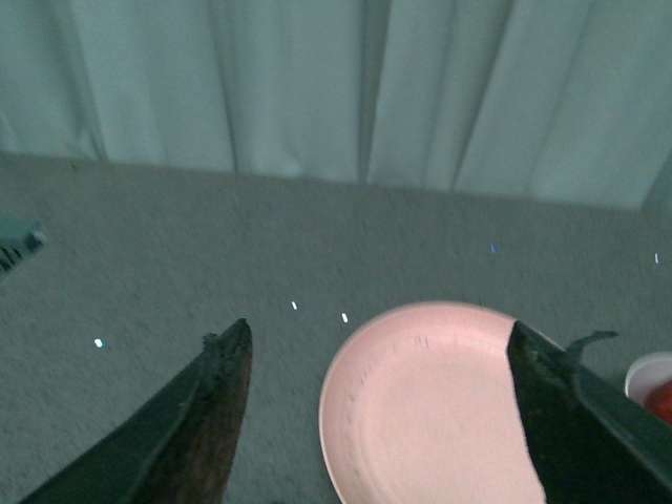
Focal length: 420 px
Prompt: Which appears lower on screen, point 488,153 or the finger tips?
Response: The finger tips are lower in the picture.

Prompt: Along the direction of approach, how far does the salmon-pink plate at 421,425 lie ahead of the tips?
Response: Roughly 142 millimeters ahead of the tips.

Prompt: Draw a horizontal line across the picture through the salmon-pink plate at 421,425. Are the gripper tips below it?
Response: No.

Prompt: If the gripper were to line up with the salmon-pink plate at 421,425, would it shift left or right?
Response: From what I can see, right.

